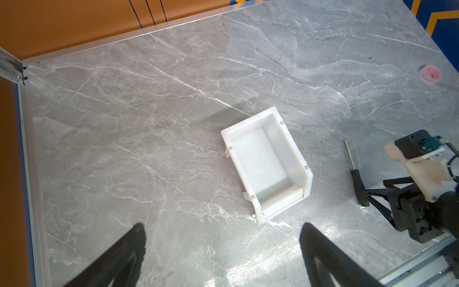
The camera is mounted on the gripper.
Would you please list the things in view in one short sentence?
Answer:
In view are a white bin, a screwdriver, a mechanical gripper, a small pinkish round object and blurry dark fingers at the bottom edge.
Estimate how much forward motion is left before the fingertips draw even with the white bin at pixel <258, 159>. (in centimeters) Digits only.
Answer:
24.8
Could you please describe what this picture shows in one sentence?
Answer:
The picture looks down on a grey, marble-patterned surface with an empty white bin near the middle, while a mechanical gripper at the right reaches toward a screwdriver with a black handle.
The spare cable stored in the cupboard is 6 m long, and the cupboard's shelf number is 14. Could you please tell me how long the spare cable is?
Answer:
The spare cable is 6 m long.
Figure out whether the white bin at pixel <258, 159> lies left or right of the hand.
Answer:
right
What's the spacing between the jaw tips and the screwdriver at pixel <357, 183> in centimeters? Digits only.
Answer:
39.6
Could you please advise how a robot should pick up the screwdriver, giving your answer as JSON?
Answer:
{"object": "screwdriver", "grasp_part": "black handle", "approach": "from above, with the fingers closing across the handle", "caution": "keep clear of the other gripper beside the handle"}
